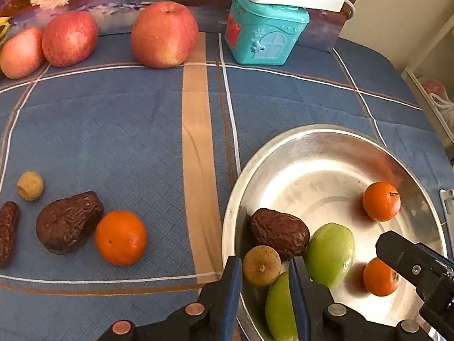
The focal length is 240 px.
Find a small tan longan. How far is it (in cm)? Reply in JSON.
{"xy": [261, 264], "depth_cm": 14.5}
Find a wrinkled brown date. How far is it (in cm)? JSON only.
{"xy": [278, 232], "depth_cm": 16.1}
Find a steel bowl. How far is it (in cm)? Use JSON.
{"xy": [321, 149], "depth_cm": 21.4}
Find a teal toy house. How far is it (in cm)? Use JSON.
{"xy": [264, 32], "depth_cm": 21.7}
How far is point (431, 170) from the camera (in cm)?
29.6
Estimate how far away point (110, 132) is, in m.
0.17
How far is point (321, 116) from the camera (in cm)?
25.1
